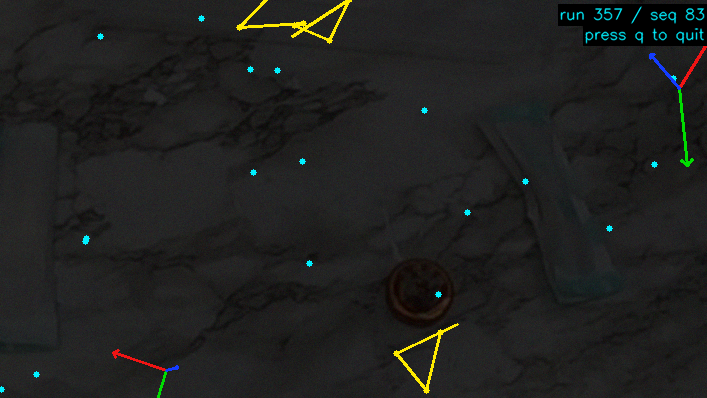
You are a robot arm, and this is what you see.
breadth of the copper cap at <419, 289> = 2.6 centimetres
